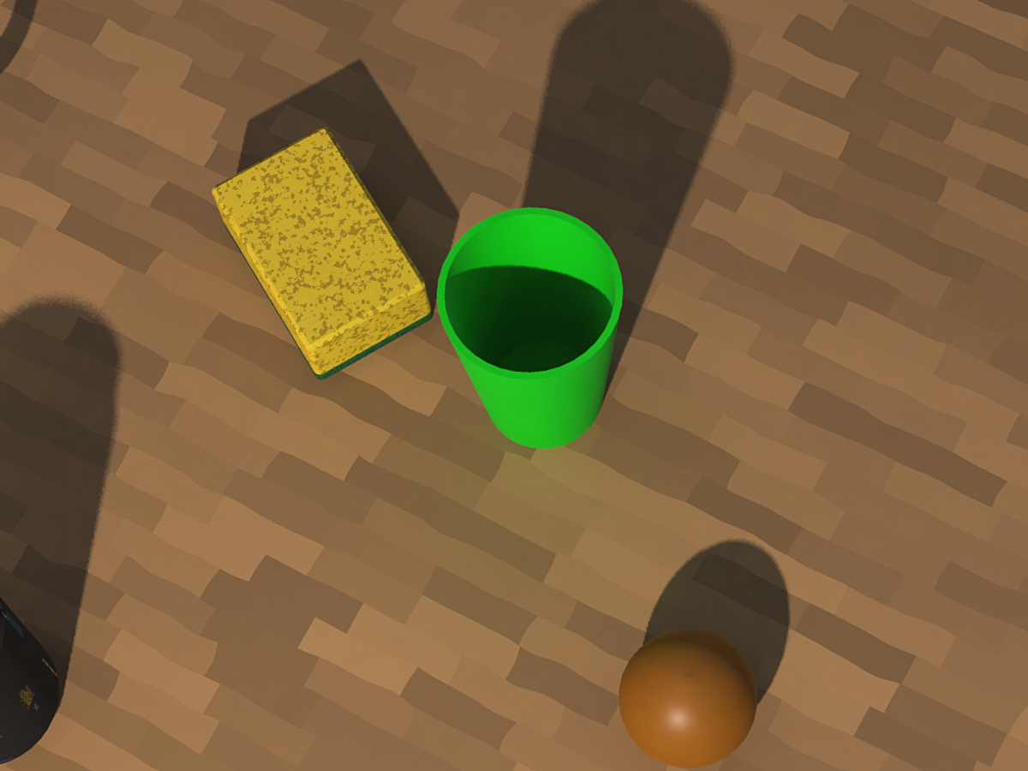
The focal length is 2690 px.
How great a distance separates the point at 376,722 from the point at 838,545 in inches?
8.29

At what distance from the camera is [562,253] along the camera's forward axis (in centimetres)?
111.2

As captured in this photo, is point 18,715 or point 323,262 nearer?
point 18,715

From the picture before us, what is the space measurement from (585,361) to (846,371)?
163mm

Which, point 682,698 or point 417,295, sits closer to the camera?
point 682,698

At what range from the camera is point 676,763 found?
1.090m

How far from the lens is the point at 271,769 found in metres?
1.131

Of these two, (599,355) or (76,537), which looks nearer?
(599,355)

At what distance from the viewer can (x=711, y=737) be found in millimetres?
1078

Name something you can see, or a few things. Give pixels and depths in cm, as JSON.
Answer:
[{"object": "sponge", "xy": [323, 253], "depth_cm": 117.0}, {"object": "cup", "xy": [534, 320], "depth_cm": 117.1}]

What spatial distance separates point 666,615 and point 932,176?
0.776 feet

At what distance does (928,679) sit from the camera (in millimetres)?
1128

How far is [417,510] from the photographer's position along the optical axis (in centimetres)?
116.8

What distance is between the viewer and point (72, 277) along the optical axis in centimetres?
121.7

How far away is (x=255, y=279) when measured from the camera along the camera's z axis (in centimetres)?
121.1

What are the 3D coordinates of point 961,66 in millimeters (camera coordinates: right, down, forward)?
(204, -145, 1227)

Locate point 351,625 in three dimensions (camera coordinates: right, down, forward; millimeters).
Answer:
(-69, 103, 1151)

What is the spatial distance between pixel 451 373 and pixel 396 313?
3.9 centimetres
